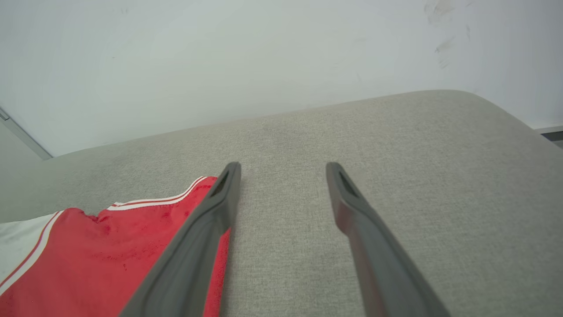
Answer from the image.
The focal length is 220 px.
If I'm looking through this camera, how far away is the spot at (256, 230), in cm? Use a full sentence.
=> The spot at (256, 230) lies at roughly 22.8 centimetres from the camera.
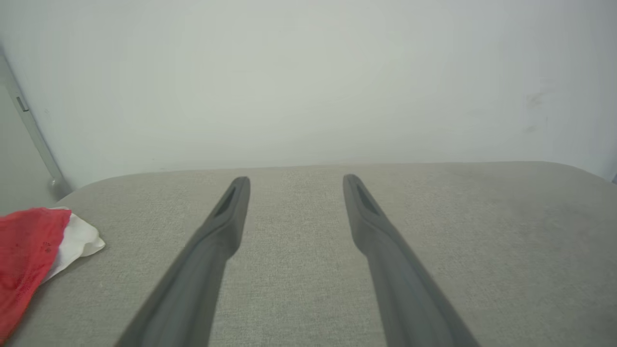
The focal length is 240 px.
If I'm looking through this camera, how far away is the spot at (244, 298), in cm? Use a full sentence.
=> The spot at (244, 298) lies at roughly 21.8 centimetres from the camera.
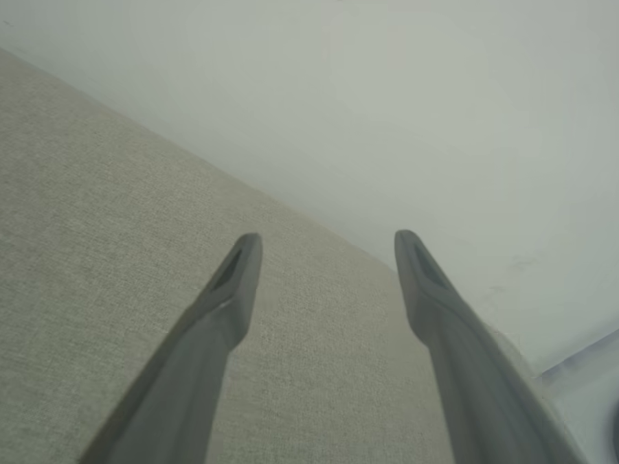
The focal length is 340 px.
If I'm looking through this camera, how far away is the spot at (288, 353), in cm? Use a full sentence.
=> The spot at (288, 353) lies at roughly 27.7 centimetres from the camera.
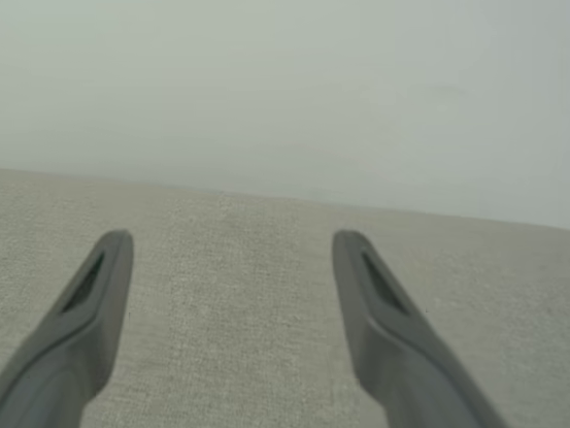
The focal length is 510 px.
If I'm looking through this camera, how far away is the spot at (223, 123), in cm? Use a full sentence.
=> The spot at (223, 123) lies at roughly 64.0 centimetres from the camera.
